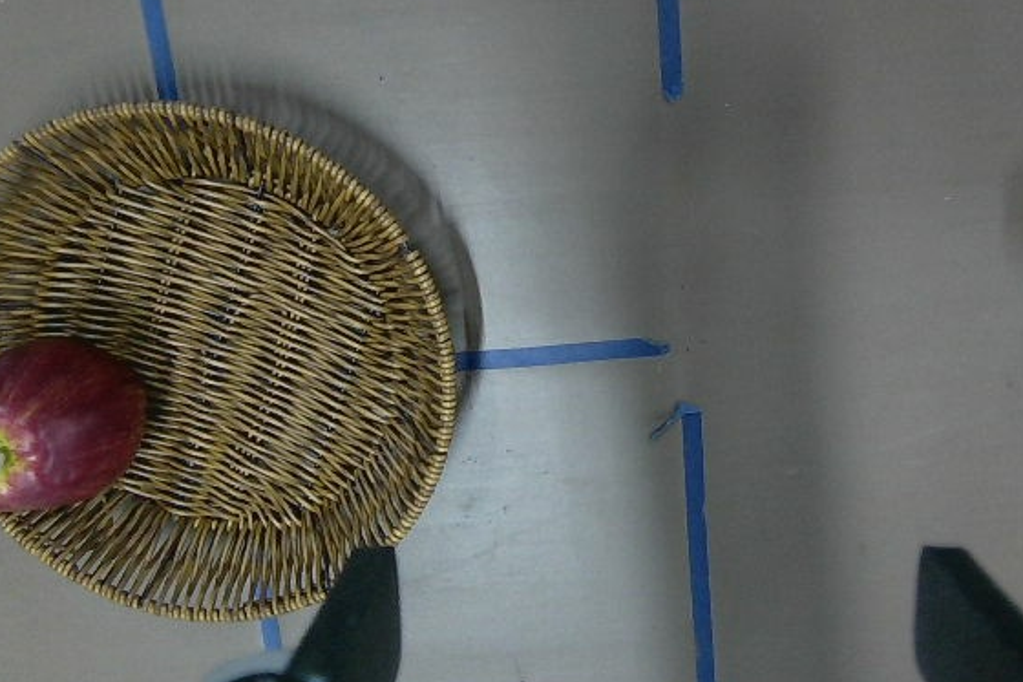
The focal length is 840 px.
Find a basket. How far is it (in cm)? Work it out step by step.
Position in the image: (181, 236)
Opposite edges: (218, 110), (218, 620)
Apparent size = 620 − 110 = 510 px
Physical size ≈ 24.7 cm
Depth = focal length × physical size / apparent size = 840 × 24.7 / 510 = 40.7 cm
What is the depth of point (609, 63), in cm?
39.1
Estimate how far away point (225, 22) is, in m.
0.390
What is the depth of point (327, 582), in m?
0.416
